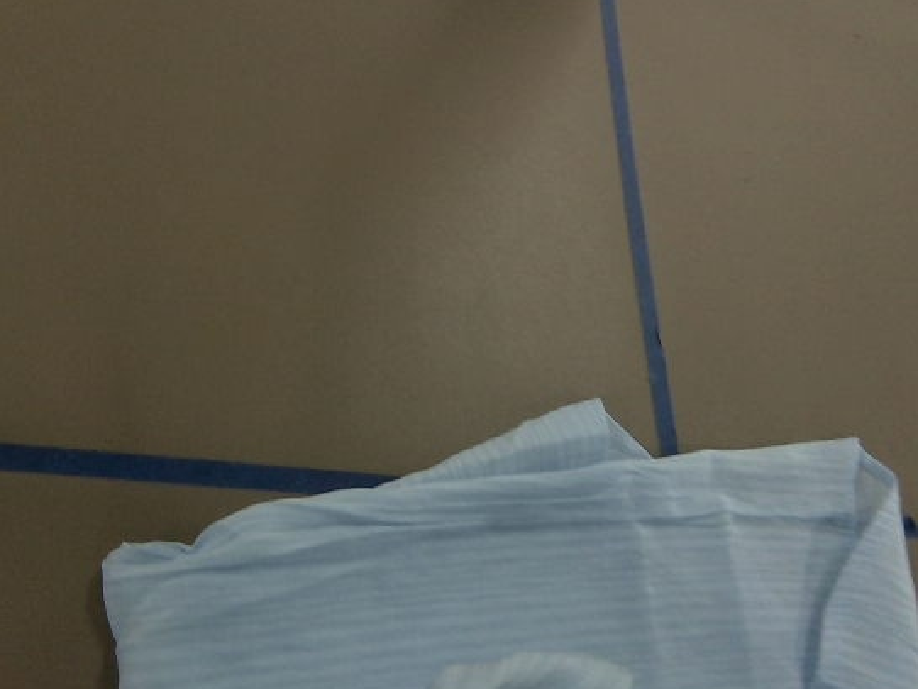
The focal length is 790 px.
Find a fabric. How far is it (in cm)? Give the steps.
Pixel: (734, 583)
Edges: (104, 568), (906, 568)
Apparent size = 906 - 104 = 802 px
Physical size ≈ 32.5 cm
Depth = focal length × physical size / apparent size = 790 × 32.5 / 802 = 32.0 cm
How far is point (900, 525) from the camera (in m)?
0.345
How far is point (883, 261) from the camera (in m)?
0.406
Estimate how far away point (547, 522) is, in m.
0.302
